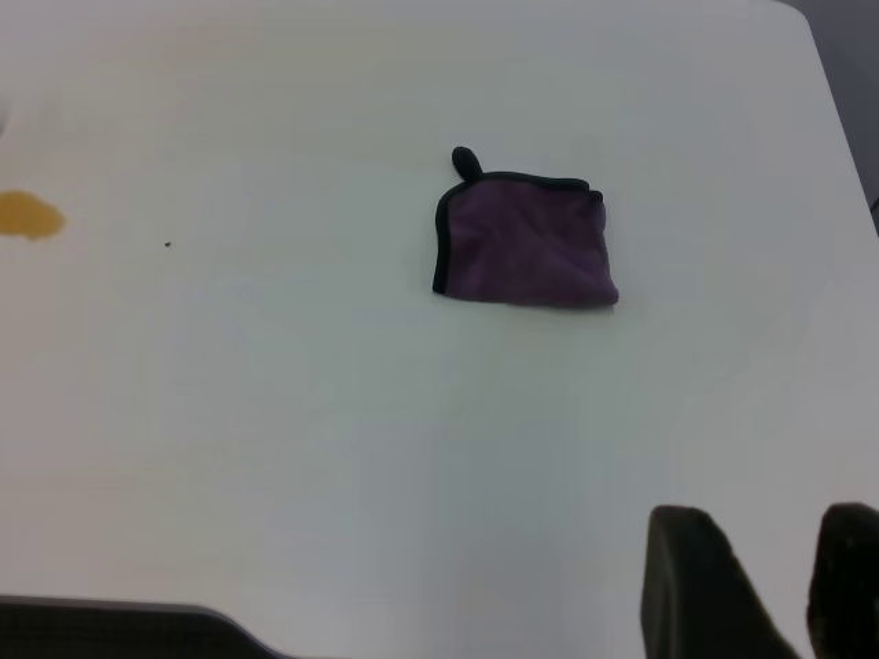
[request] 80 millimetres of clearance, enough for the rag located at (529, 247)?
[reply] no
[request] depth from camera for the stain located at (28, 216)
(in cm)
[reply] ~59.1 centimetres
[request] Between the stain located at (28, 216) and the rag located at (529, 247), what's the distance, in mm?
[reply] ~352 millimetres
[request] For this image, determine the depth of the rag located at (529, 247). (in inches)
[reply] ~22.9 inches
